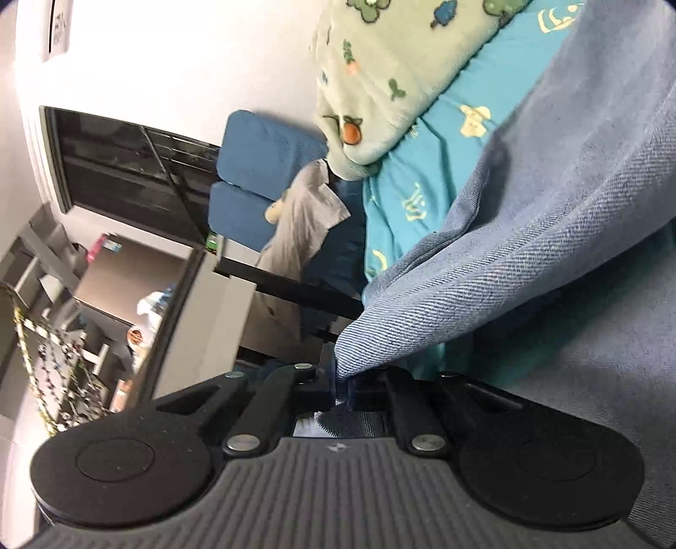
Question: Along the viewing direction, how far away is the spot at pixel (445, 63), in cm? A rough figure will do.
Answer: Around 35 centimetres.

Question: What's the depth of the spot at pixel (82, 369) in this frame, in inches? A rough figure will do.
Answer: Around 60 inches.

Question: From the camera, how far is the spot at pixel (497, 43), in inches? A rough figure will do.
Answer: Around 11 inches.

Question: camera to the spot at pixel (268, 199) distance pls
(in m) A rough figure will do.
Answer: Around 1.29 metres.

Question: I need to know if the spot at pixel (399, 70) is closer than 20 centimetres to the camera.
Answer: No.

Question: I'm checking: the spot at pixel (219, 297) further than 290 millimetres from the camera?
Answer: Yes.

